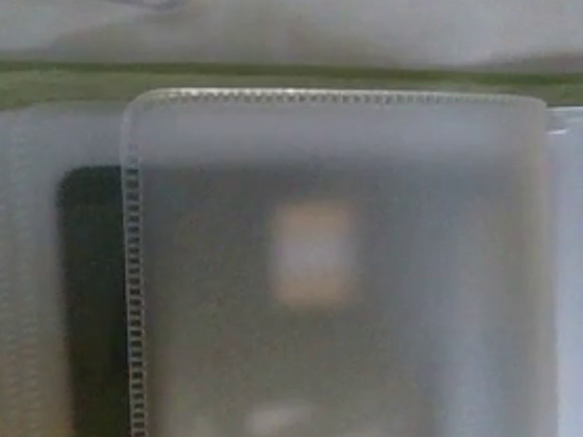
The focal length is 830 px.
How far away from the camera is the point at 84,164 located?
0.269 ft

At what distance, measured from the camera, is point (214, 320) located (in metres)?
0.09

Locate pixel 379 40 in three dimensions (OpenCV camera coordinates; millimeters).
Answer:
(11, -22, 108)

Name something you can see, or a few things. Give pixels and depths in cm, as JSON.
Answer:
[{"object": "dark grey card", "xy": [95, 358], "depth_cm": 8.4}]

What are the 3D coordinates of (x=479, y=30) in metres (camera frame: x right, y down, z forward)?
(0.026, -0.025, 0.115)

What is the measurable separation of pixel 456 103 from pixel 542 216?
0.02 metres

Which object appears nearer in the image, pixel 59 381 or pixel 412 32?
pixel 59 381

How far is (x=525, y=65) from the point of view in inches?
4.69

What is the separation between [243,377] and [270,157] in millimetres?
24

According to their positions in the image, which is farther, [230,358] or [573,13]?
[573,13]

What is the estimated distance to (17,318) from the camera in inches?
3.22

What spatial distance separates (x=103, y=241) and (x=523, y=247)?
52mm

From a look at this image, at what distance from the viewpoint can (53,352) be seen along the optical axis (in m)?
0.08

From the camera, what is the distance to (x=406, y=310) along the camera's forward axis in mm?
95

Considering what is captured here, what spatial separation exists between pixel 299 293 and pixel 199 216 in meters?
0.01

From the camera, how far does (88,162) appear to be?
8.2cm

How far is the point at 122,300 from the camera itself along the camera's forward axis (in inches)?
3.33

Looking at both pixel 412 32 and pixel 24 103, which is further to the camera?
pixel 412 32
